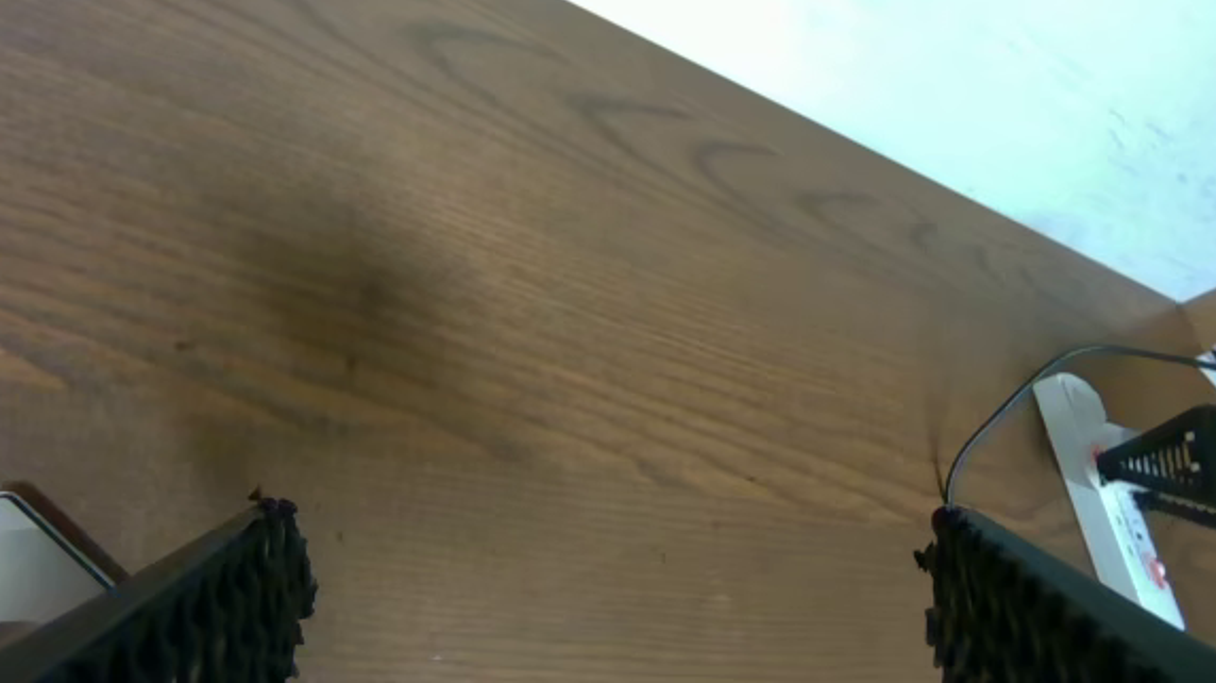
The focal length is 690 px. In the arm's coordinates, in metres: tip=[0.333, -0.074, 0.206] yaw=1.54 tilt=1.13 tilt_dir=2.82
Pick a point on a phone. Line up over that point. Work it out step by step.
Phone: at (24, 575)
Where the gripper would land: (322, 676)
Offset right in the picture: about -0.096 m
Offset up in the picture: about 0.021 m
Picture right, in the arm's axes = (cos(yaw), sin(yaw)) = (cos(1.54), sin(1.54)) = (0.031, 1.000)
Picture up, in the arm's axes = (-sin(yaw), cos(yaw)) = (-1.000, 0.031)
Move = offset right * picture right + offset up * picture up = -0.096 * (0.031, 1.000) + 0.021 * (-1.000, 0.031) = (-0.024, -0.095) m
New position = tip + move = (0.333, -0.074) + (-0.024, -0.095) = (0.309, -0.169) m
Length of the move = sqrt((-0.024)^2 + (-0.095)^2) = 0.098 m
Lined up to begin with (within 0.02 m)? 0.098 >= 0.02, so no
